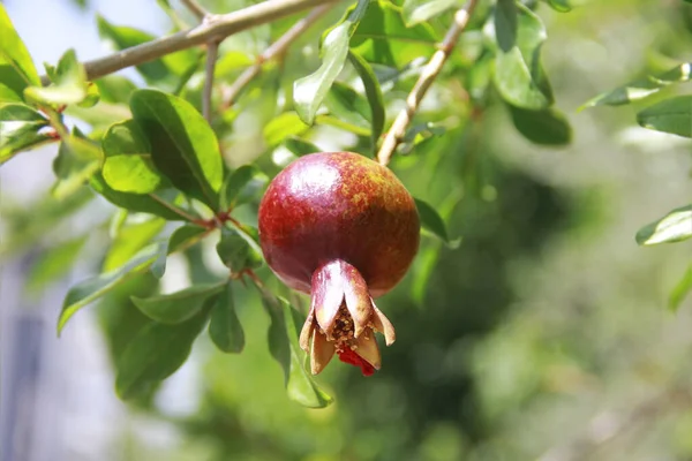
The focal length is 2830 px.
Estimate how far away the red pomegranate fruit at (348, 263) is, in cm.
76.4
